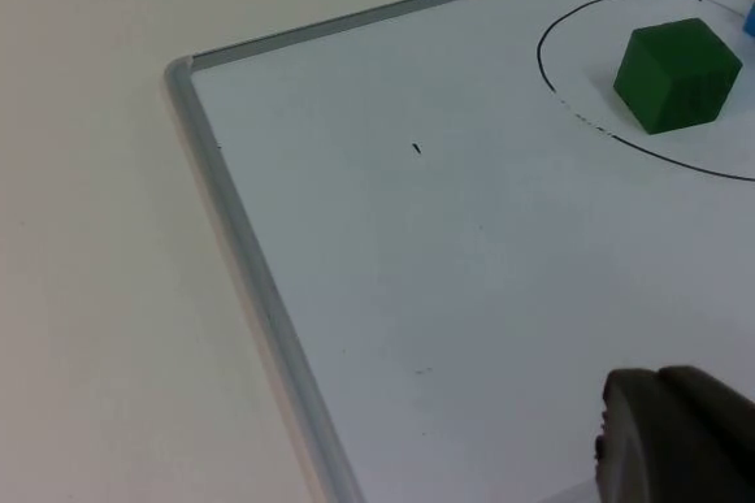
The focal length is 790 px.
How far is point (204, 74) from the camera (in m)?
0.58
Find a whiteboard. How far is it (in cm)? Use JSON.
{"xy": [467, 237], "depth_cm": 47.5}
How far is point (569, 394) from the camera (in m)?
0.41
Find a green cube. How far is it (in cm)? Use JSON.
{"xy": [678, 73], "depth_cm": 49.2}
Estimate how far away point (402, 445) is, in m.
0.39
